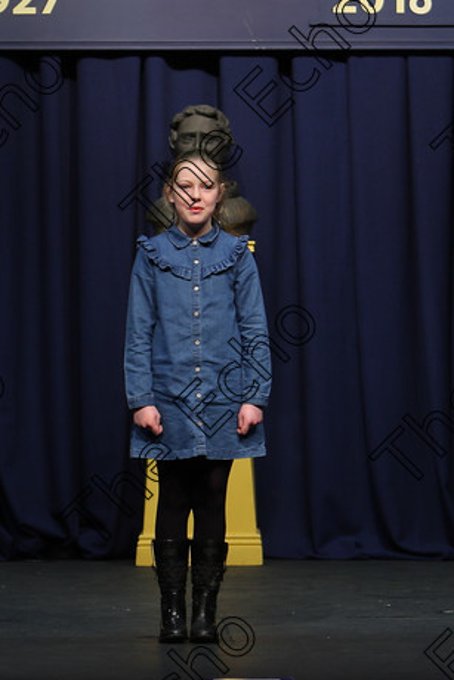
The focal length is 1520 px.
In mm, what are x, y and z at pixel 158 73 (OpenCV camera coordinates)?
(-232, -911, 5166)

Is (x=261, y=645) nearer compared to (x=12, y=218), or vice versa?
(x=261, y=645)

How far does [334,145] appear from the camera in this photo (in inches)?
205

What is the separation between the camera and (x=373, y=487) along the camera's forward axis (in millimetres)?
5176

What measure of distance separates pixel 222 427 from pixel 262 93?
6.28ft

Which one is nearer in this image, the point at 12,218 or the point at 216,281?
the point at 216,281

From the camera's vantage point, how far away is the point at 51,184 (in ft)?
16.9

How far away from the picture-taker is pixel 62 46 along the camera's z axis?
511 cm

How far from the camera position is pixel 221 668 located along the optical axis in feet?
11.1

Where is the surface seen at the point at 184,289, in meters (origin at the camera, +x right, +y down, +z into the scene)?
(-0.10, -0.12, 3.66)

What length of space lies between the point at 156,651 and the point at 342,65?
2.40m

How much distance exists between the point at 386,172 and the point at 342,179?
15 centimetres

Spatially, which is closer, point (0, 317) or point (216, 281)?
point (216, 281)

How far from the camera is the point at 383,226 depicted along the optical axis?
17.1ft

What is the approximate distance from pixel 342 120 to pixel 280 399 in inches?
38.6

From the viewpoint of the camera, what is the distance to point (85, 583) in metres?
4.66

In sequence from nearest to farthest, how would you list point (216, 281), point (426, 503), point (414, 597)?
point (216, 281), point (414, 597), point (426, 503)

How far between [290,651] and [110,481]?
1.64 metres

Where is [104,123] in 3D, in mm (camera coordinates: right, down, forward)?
(-419, -740, 5170)

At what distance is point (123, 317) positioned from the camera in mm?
5174

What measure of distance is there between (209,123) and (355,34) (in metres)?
1.28

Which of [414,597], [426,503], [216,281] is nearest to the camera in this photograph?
[216,281]

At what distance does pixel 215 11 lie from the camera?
201 inches
